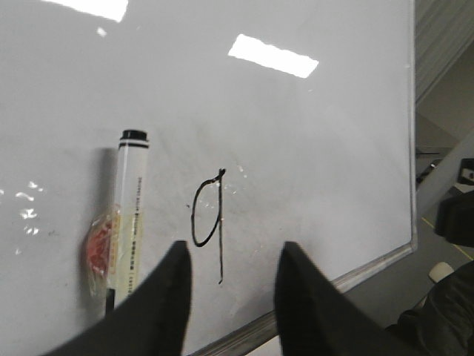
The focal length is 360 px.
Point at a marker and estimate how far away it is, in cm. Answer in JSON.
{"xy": [126, 239], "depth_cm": 19.0}
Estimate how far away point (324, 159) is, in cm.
39.9
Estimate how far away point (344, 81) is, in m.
0.433
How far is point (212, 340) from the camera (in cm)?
26.9
